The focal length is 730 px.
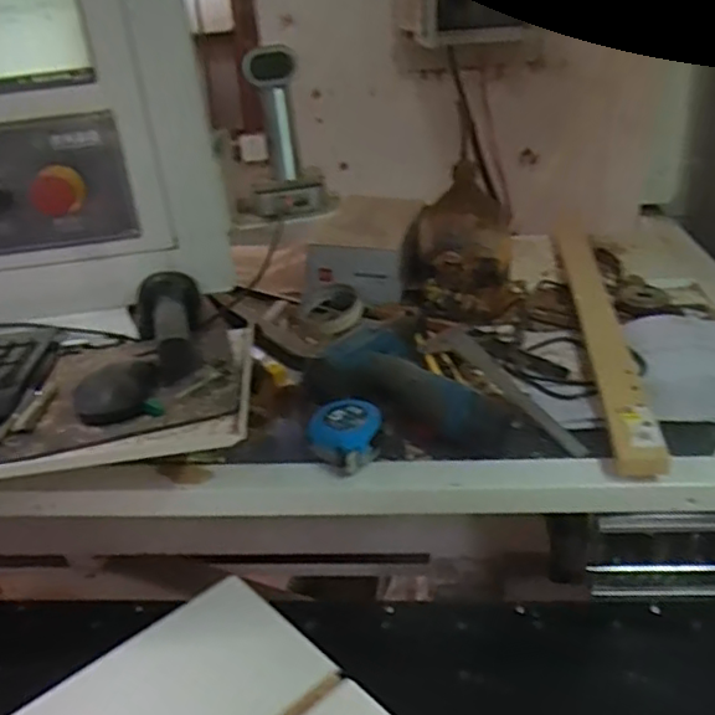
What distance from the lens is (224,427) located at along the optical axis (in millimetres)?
582

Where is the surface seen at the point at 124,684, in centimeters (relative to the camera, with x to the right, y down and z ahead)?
(-20.5, 28.8, 64.1)

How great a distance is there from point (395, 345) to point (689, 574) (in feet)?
1.231

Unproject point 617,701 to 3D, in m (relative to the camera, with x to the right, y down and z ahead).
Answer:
(0.216, 0.286, 0.604)

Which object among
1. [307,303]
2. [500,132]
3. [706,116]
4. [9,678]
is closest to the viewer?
[9,678]

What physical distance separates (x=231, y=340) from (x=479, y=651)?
370 millimetres

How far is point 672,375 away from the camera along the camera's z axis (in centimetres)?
76.0

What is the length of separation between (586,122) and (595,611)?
2.136 m

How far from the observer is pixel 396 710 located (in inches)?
23.39

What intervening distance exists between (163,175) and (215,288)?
123 mm

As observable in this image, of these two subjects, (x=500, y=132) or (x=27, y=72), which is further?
(x=500, y=132)

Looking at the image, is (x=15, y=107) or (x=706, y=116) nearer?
(x=15, y=107)

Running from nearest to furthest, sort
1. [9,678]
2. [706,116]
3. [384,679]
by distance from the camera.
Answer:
[384,679] → [9,678] → [706,116]

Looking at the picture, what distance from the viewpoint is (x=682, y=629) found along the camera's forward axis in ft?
2.159

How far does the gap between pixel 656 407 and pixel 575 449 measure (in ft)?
0.290

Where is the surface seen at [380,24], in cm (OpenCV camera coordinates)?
(7.0, -102.0, 222.7)

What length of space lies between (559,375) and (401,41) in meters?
1.774

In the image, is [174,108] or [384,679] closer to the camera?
[384,679]

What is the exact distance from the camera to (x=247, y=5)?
2180 millimetres

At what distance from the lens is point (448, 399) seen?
677 mm

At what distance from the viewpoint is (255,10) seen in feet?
7.097

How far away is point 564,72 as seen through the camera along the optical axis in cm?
234.0

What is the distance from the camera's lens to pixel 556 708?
601 mm
